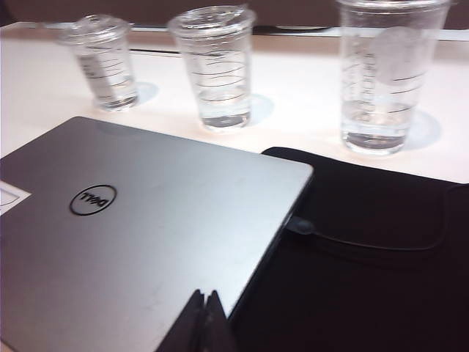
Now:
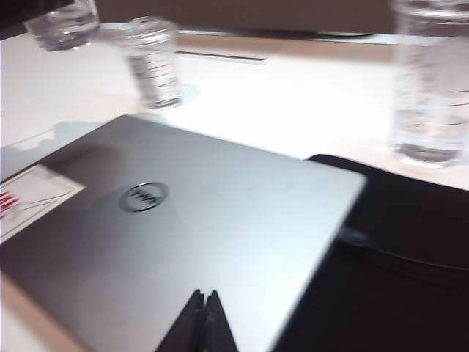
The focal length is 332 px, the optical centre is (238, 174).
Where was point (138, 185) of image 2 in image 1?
[87, 189]
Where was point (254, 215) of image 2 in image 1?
[205, 211]
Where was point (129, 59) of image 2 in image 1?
[80, 58]
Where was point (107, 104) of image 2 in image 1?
[60, 106]
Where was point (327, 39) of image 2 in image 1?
[286, 33]
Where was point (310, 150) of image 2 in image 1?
[266, 144]
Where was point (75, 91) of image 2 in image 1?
[27, 94]
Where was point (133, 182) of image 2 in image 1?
[82, 186]
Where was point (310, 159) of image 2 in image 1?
[263, 153]
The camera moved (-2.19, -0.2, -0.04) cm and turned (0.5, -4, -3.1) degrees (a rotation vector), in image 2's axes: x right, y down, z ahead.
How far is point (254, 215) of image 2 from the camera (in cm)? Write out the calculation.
In image 1: (205, 211)
Lens distortion: small
With the camera's turn undone = (205, 211) rotated by (-0.5, 4, 3.1) degrees = (226, 213)
Disparity in x = 226 − 254 = -28 px
Pixels from centre = 226 − 238 = -12 px
Depth = (focal length × move right − pixels from centre × move ahead) ÷ disparity = (332 × (-2.19) − (-12) × (-0.04)) ÷ (-28) = (-727.08 − 0.48) ÷ (-28) = -727.56 ÷ (-28) = 26.0 cm
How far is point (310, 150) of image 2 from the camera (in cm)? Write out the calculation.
In image 1: (266, 144)
Lens distortion: small
With the camera's turn undone = (266, 144) rotated by (-0.5, 4, 3.1) degrees = (291, 149)
Disparity in x = 291 − 310 = -19 px
Pixels from centre = 291 − 238 = 53 px
Depth = (focal length × move right − pixels from centre × move ahead) ÷ disparity = (332 × (-2.19) − 53 × (-0.04)) ÷ (-19) = (-727.08 − (-2.12)) ÷ (-19) = -724.96 ÷ (-19) = 38.2 cm
